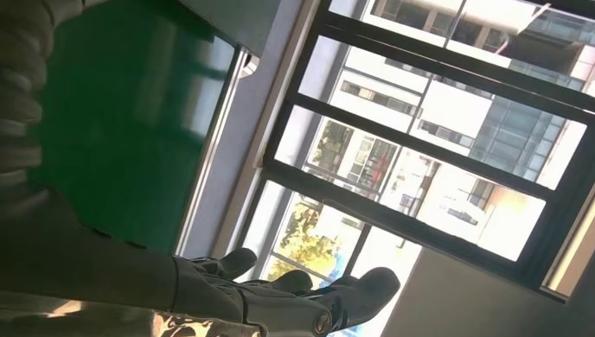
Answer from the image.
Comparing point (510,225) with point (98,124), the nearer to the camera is point (98,124).
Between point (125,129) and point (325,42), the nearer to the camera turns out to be point (125,129).
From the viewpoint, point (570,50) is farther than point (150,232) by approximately 1.79m.
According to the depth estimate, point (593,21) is 2.49m from the camera.
